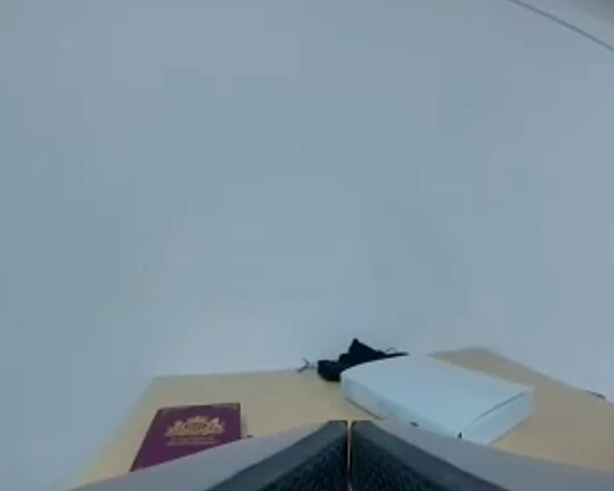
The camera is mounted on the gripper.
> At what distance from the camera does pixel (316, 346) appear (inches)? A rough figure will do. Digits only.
34
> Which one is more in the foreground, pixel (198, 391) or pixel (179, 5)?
pixel (198, 391)
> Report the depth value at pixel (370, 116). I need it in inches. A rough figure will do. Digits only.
35
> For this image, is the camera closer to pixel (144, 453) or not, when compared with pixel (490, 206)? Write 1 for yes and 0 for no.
1
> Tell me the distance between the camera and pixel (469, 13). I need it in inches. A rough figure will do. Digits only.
38
